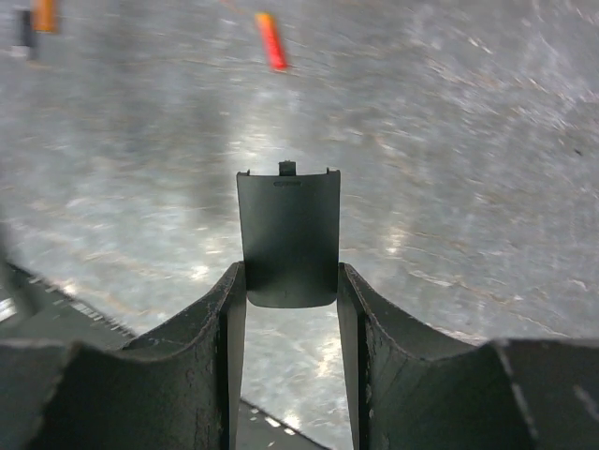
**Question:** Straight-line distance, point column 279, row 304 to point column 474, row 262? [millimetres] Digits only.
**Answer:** 190

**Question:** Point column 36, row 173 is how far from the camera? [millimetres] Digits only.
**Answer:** 336

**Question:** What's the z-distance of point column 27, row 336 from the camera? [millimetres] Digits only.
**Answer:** 361

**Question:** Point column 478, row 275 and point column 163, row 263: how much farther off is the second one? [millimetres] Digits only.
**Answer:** 47

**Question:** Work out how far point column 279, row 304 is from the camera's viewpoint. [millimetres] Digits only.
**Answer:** 153

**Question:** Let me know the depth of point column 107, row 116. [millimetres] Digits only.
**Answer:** 315

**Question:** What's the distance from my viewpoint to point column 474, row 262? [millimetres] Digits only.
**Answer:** 278

